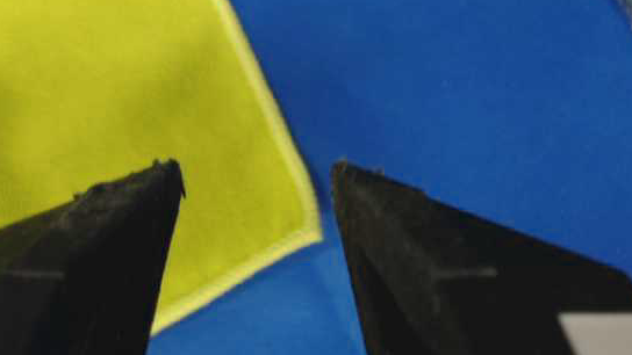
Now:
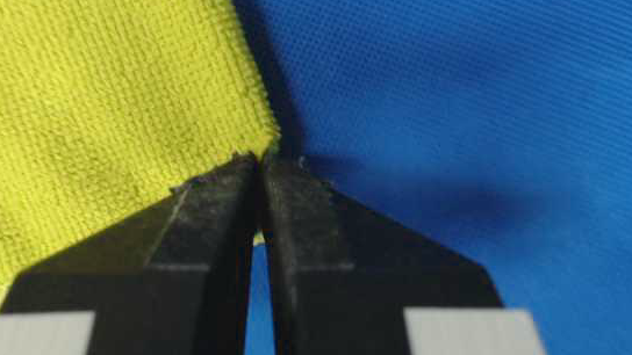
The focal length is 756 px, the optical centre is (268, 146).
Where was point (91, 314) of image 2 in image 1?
on the gripper
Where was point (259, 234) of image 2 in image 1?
on the gripper
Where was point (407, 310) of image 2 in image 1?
on the gripper
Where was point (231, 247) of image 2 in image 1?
on the gripper
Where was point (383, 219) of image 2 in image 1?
on the gripper
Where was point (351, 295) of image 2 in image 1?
on the gripper
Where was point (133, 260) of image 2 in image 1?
on the gripper
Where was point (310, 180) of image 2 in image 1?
on the gripper
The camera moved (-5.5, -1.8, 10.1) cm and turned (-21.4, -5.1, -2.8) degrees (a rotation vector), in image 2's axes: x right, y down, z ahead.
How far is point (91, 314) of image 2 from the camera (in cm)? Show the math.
Same point in image 1: it moves with the camera, so can't triangulate
Estimated depth ~ 7.8 cm
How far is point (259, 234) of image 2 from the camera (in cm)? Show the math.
Same point in image 1: it moves with the camera, so can't triangulate
Estimated depth ~ 15.1 cm
